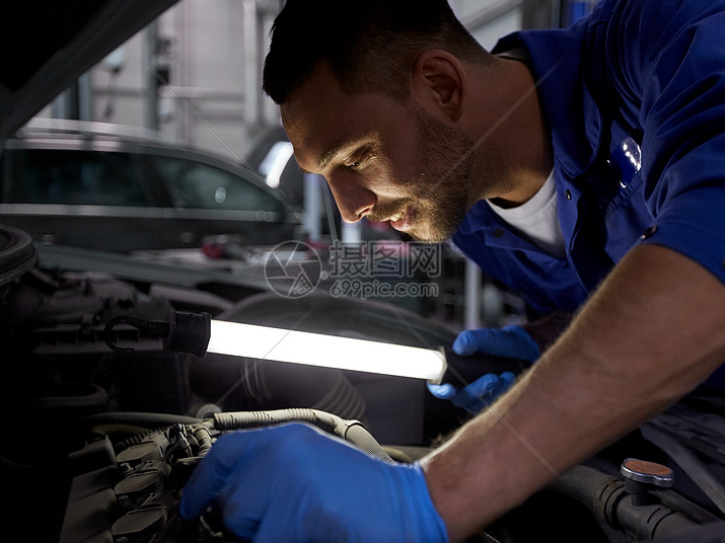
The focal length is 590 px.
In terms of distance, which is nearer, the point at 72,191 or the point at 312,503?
the point at 312,503

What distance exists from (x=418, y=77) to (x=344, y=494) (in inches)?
30.8

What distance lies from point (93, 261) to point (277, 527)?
5.80 ft

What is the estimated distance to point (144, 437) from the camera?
952mm

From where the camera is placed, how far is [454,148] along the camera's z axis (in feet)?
3.97

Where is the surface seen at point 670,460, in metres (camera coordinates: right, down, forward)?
(0.56, 0.34, 1.08)

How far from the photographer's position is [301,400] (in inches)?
42.0

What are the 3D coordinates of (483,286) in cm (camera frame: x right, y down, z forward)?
(88, 11, 432)

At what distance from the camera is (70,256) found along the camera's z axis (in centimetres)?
205

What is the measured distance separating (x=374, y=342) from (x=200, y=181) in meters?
3.95

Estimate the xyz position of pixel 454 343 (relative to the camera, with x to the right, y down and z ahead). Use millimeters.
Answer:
(203, 159, 1305)

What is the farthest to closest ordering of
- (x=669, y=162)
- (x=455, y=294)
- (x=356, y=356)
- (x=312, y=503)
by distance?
(x=455, y=294) > (x=356, y=356) > (x=669, y=162) > (x=312, y=503)

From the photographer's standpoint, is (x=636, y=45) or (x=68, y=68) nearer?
(x=636, y=45)

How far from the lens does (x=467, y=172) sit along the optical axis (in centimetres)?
127

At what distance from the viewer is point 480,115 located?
121 centimetres

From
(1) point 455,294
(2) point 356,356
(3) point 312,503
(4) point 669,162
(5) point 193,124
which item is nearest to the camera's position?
(3) point 312,503

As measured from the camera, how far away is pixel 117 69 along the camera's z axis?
212 inches

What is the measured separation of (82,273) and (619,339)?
6.09 feet

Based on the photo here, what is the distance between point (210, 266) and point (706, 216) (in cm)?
244

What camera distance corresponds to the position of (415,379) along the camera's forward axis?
4.25 feet

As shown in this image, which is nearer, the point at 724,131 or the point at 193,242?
the point at 724,131

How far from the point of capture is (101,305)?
4.63 feet

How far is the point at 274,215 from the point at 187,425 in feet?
13.6
